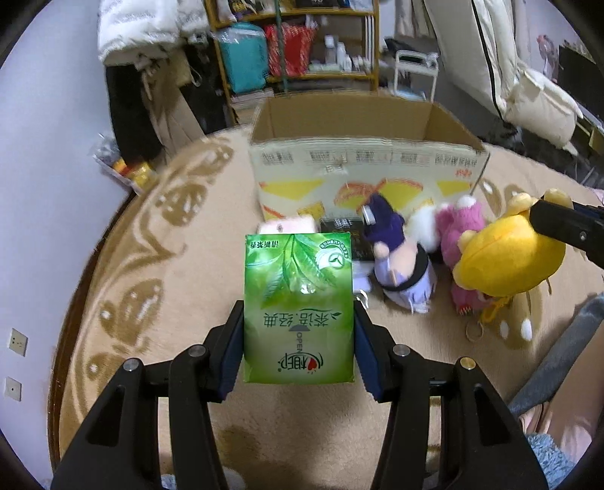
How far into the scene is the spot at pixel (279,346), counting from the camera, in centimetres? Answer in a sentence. In this image, the depth of the spot at pixel (279,346) is roughly 9.6 centimetres.
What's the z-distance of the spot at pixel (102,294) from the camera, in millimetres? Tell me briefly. The spot at pixel (102,294) sits 238 millimetres from the camera.
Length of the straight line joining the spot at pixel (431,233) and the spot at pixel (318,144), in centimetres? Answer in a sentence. The real-world distance between the spot at pixel (431,233) and the spot at pixel (318,144) is approximately 13.9 centimetres.
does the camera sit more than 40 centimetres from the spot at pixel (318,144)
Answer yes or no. No
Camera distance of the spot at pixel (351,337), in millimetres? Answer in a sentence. Measured from the camera, the spot at pixel (351,337) is 98 millimetres away.
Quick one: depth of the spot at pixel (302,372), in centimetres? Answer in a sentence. In this image, the depth of the spot at pixel (302,372) is roughly 9.3 centimetres.
